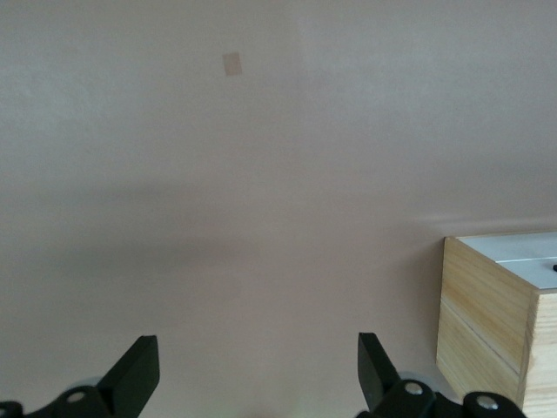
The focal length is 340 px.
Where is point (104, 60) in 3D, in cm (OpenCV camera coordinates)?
(-25.4, -21.8, 47.8)

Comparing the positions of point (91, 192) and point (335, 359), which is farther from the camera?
point (335, 359)

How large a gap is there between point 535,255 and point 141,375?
535mm

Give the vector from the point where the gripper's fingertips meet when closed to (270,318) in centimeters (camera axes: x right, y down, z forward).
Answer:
(-0.9, 12.3, 42.8)

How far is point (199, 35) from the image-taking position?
0.475 m

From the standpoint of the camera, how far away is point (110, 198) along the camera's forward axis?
528 mm

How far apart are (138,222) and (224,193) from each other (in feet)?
0.481

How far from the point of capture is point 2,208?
52.5 cm

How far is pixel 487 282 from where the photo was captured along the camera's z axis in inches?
18.42

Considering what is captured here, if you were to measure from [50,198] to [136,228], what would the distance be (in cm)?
13.9

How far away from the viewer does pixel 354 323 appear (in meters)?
0.602

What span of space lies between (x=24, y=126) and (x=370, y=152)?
1.713 ft

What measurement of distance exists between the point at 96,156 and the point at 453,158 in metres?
0.558

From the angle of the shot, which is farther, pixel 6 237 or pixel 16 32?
pixel 6 237

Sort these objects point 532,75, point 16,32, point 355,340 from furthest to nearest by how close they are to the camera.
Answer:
point 355,340 > point 532,75 > point 16,32

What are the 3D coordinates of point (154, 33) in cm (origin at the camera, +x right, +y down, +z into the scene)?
(-17.9, -25.3, 47.2)

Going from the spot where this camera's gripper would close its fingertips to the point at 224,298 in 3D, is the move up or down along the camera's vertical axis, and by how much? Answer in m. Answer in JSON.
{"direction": "down", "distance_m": 0.085}

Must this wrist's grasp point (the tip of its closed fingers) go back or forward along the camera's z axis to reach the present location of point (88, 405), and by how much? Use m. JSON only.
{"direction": "back", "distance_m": 0.065}

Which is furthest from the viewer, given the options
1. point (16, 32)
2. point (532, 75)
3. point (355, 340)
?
point (355, 340)

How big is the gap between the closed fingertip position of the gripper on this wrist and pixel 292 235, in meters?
0.393

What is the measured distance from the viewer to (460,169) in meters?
0.539

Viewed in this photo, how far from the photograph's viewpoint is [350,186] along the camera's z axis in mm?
539

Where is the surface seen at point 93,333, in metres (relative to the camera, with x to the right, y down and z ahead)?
(-0.329, 0.211, 0.585)

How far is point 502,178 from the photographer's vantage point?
1.790ft

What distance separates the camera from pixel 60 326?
57.9 cm

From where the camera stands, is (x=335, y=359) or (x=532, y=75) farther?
(x=335, y=359)

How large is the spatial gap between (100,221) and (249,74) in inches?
12.90
